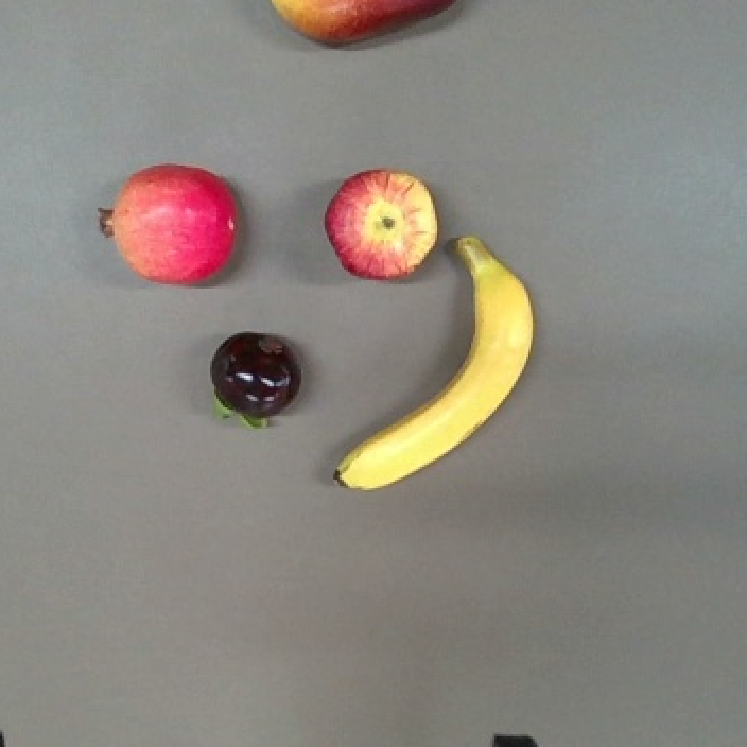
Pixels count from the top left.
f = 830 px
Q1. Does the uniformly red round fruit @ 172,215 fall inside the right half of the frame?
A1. no

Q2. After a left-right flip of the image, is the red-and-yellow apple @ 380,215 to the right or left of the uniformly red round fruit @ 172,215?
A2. left

